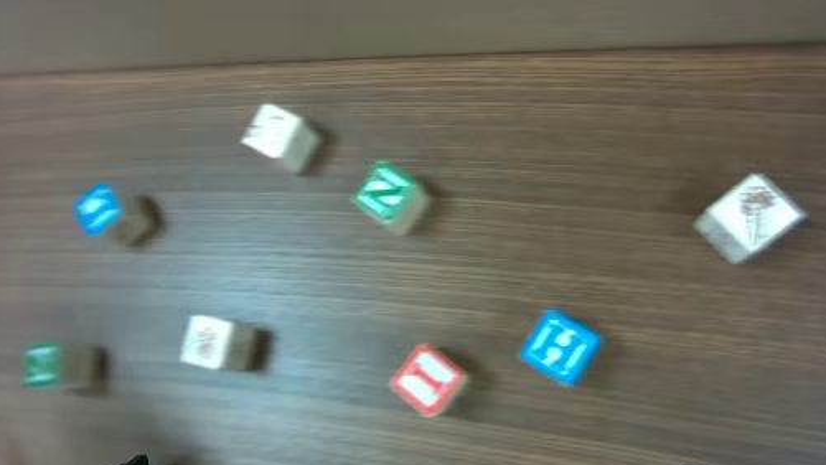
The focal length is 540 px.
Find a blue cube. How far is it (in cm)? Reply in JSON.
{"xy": [559, 348], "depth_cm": 28.1}
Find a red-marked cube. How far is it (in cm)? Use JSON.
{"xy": [427, 381], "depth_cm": 29.6}
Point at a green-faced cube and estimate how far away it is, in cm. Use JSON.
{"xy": [391, 200], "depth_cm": 31.8}
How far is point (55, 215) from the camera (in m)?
0.42
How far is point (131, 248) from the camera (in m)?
0.40
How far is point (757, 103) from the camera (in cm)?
30.5
